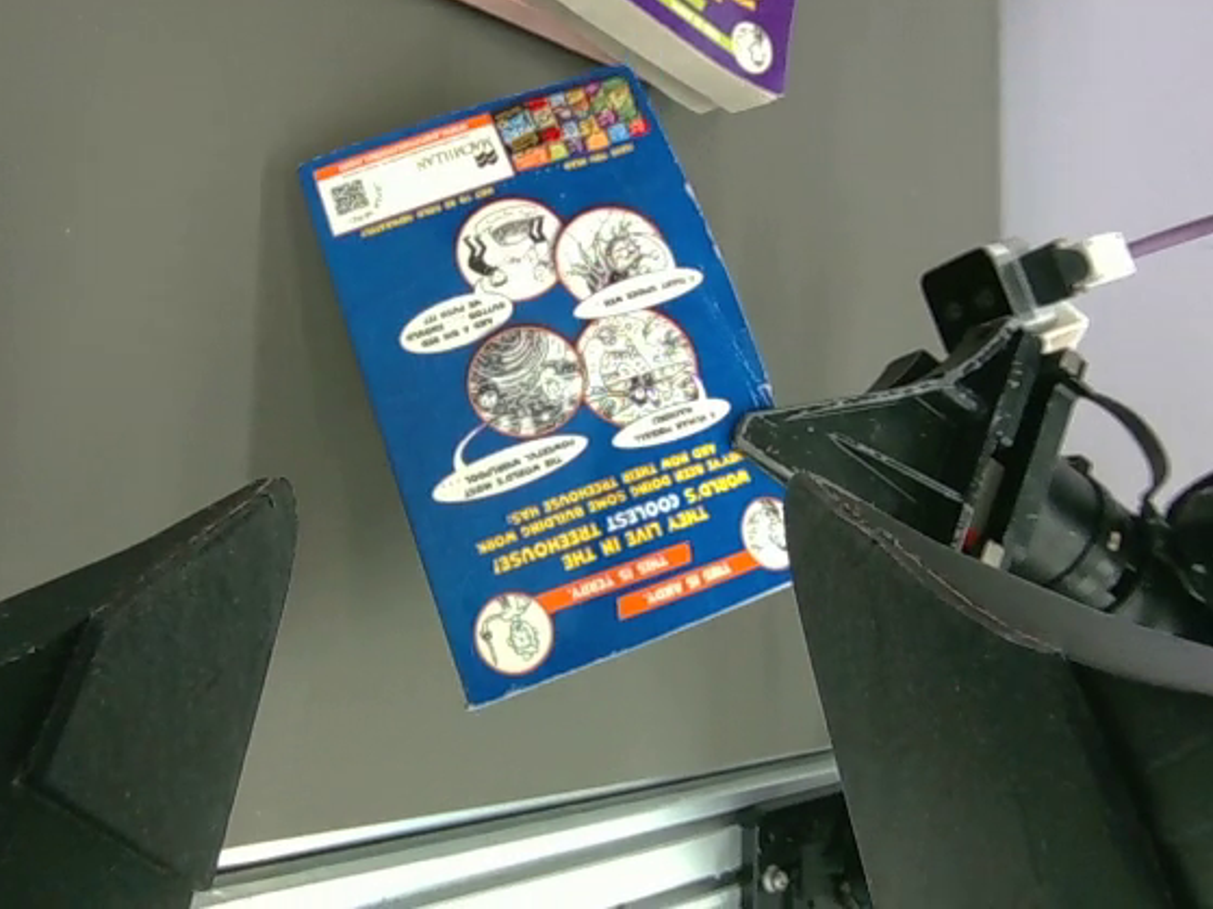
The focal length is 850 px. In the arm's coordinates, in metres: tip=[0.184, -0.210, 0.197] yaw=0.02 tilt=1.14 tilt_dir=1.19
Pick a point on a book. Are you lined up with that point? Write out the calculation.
Book: pixel (552, 339)
Going straight down, the gripper lands at: (197, 495)
Offset right in the image ≈ 0.084 m
Offset up in the image ≈ 0.051 m
Image right, in the arm's axes = (cos(yaw), sin(yaw)) = (cos(0.02), sin(0.02)) = (1.000, 0.020)
Image up, in the arm's axes = (-sin(yaw), cos(yaw)) = (-0.020, 1.000)
Move = offset right × image right + offset up × image up = 0.084 × (1.000, 0.020) + 0.051 × (-0.020, 1.000) = (0.083, 0.053) m
Goal = tip + move = (0.184, -0.210) + (0.083, 0.053) = (0.267, -0.157) m
Length of the move = √(0.083² + 0.053²) = 0.098 m
Lined up (within 0.02 m)? 0.098 ≥ 0.02, so no
